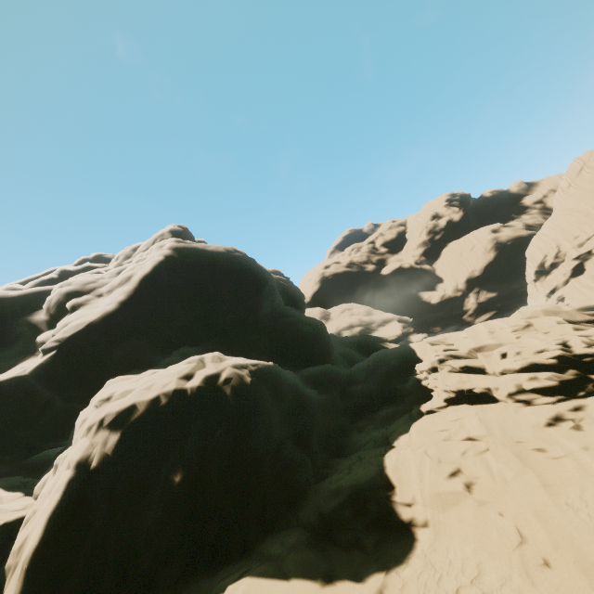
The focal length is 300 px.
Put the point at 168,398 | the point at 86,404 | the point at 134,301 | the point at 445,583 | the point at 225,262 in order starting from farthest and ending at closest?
1. the point at 225,262
2. the point at 134,301
3. the point at 86,404
4. the point at 168,398
5. the point at 445,583

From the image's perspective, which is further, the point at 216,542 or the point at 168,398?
the point at 168,398

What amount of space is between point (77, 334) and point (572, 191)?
8781cm

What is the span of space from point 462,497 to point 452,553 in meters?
1.61

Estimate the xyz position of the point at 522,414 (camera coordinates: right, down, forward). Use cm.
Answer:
(780, 405, 1025)

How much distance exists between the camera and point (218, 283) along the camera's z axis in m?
27.6

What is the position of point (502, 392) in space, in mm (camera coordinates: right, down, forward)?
(7771, 3596, 11227)

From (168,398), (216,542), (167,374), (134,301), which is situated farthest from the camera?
(134,301)

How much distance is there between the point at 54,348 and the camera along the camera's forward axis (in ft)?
60.5

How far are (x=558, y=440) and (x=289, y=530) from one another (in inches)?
340

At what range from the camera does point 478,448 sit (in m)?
10.3

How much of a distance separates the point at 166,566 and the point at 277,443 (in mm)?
5278

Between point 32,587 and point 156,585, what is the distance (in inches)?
124

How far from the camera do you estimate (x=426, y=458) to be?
34.6 feet

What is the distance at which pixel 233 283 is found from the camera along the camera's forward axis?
28.7m

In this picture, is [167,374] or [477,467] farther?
[167,374]

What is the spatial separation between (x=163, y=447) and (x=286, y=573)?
579 centimetres

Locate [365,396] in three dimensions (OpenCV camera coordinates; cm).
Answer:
(464, 679, 2020)

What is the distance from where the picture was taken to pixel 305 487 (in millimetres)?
11367

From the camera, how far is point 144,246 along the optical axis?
131ft

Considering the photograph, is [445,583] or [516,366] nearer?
[445,583]

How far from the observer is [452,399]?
13617mm

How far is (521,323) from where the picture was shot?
15.1m
